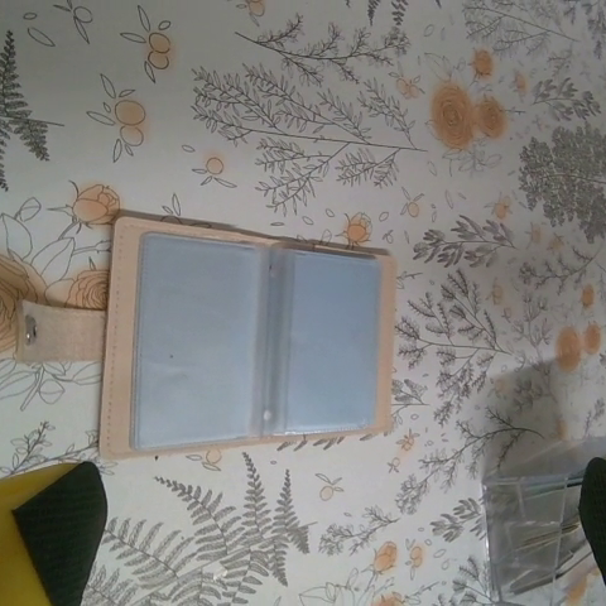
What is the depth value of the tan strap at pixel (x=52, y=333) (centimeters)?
~19.1 centimeters
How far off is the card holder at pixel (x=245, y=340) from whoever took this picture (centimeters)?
~23.9 centimeters
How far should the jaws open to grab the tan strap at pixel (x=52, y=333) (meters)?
~0.021 meters
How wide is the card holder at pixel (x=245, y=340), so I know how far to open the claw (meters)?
~0.101 meters
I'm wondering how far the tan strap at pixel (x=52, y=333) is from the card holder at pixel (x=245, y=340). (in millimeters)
~83 millimeters
